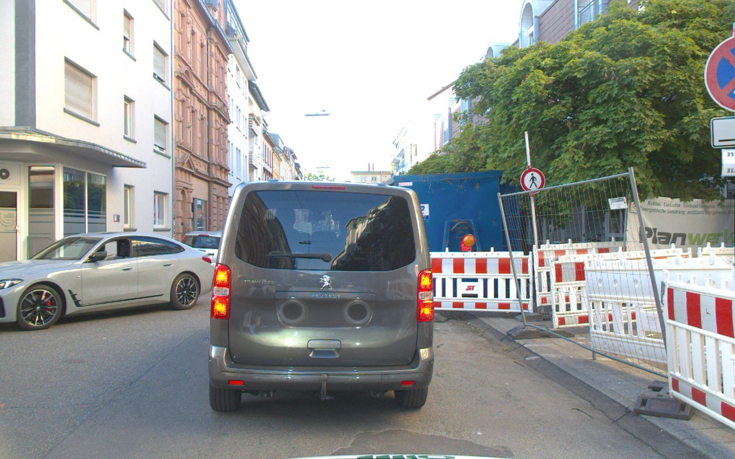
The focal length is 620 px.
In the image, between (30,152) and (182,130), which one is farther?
(182,130)

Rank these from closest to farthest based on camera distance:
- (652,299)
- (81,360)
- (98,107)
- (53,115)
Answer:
(652,299) → (81,360) → (53,115) → (98,107)

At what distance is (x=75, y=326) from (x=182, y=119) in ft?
60.7

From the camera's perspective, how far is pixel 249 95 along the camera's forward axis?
51291mm

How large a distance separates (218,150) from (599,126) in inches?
1138

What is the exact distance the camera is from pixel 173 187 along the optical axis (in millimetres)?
26178

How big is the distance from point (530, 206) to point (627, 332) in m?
12.3

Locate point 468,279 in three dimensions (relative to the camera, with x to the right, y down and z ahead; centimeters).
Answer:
(192, 104, 1248)

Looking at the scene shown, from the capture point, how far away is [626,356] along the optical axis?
7148 millimetres

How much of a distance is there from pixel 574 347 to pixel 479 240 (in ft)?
15.2

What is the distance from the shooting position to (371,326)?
15.7 feet

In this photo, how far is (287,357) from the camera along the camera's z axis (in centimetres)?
468

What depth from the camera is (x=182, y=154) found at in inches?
1075

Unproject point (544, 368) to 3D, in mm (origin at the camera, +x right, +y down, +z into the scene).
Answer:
(1922, 1528, 6956)

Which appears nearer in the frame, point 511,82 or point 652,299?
point 652,299

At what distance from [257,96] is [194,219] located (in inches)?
980

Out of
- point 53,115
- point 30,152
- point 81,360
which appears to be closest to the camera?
point 81,360

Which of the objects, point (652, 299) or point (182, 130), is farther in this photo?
point (182, 130)

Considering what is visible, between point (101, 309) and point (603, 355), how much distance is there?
7831 mm

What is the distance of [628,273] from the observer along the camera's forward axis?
657 cm

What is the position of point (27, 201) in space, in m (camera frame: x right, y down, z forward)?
(-8.68, -0.59, 15.50)

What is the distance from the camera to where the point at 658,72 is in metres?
9.45

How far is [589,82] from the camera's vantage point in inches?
400
